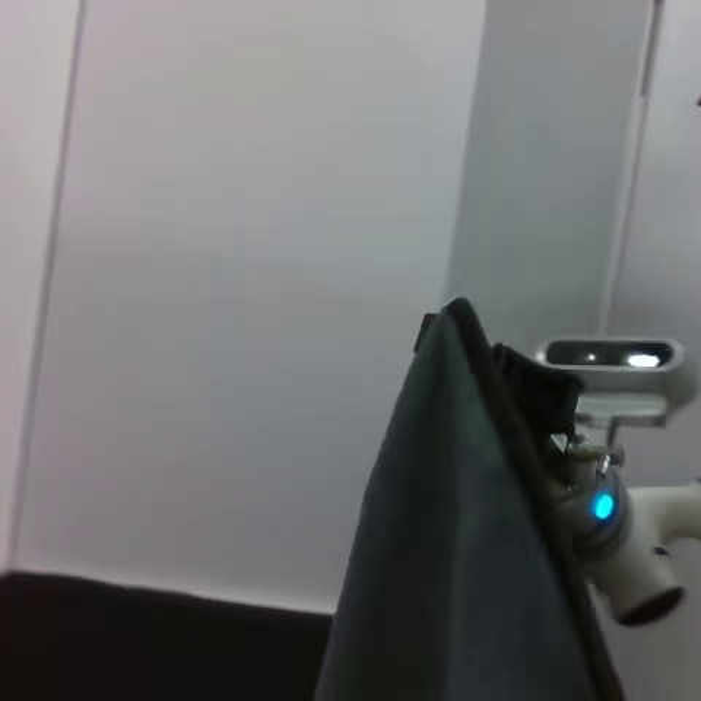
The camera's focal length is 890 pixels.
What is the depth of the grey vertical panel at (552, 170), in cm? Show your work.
True size ~ 16.9 cm
Endpoints: (467, 157), (620, 181)
Size in the image = sqrt((620 - 467)**2 + (181 - 157)**2) = 155 px
Depth = focal length * true size / size in the image = 890 * 16.9 / 155 = 97.0 cm
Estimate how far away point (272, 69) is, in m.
0.838
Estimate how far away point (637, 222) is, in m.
0.958
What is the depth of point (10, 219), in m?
0.756
